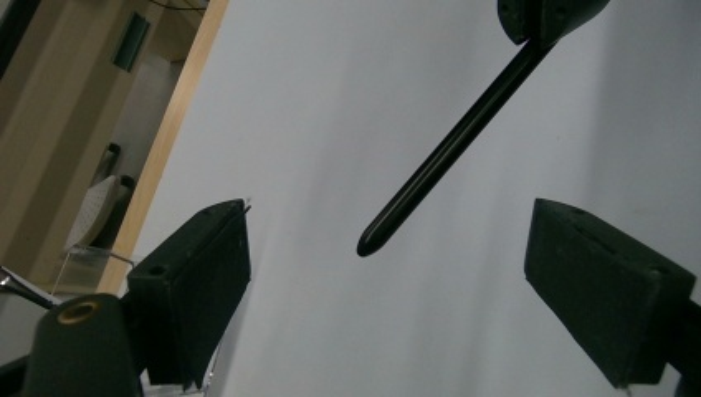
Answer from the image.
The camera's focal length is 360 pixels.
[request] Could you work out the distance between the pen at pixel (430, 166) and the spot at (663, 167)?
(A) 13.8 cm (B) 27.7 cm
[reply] A
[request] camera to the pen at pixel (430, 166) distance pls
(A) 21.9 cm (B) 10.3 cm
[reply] B
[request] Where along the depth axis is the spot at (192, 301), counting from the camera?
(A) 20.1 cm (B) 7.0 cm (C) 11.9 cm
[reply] B
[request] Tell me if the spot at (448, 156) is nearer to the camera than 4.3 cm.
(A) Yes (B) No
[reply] B
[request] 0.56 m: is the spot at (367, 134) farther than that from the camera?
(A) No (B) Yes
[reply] A
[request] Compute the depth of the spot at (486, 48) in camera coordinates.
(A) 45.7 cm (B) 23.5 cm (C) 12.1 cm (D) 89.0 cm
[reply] B
